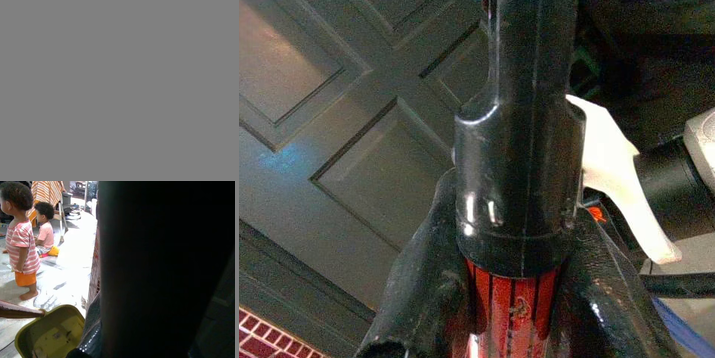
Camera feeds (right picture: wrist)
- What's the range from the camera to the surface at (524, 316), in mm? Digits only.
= 66
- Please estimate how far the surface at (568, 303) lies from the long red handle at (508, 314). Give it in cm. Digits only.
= 1.3
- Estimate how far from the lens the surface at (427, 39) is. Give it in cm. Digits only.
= 74.7
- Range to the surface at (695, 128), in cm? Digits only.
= 14.0
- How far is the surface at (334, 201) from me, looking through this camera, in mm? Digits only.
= 633
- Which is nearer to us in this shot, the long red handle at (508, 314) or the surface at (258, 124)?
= long red handle at (508, 314)
